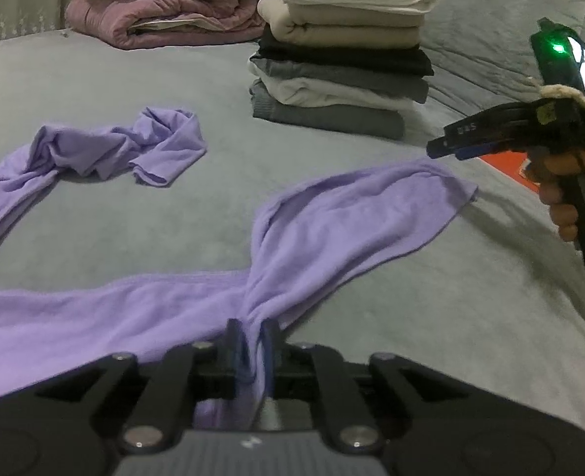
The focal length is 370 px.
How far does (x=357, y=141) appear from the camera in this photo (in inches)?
16.92

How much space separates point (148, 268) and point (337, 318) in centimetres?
10.7

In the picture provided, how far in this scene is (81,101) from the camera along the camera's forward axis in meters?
0.397

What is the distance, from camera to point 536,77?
0.538 meters

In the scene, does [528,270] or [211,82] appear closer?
[528,270]

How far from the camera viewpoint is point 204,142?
1.100 feet

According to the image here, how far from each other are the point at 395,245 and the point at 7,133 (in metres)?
0.398

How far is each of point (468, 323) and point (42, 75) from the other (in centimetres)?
69.9

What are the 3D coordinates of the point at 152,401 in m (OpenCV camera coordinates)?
(-0.029, 0.034, 0.067)

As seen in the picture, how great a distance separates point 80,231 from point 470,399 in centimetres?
22.2

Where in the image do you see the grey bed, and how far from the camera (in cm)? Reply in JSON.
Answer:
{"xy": [476, 313], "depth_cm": 21.5}

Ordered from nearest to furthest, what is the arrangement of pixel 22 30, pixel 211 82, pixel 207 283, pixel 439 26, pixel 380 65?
pixel 207 283
pixel 380 65
pixel 211 82
pixel 439 26
pixel 22 30

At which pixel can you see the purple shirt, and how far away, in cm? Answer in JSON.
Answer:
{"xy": [33, 328], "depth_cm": 13.5}

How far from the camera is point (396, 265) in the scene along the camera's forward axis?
0.241 metres

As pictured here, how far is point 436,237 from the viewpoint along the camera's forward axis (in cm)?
28.1

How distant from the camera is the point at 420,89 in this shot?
1.388 ft

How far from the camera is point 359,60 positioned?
39.4cm

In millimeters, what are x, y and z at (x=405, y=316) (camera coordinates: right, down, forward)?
(66, 45, 202)

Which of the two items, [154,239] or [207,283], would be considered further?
[154,239]
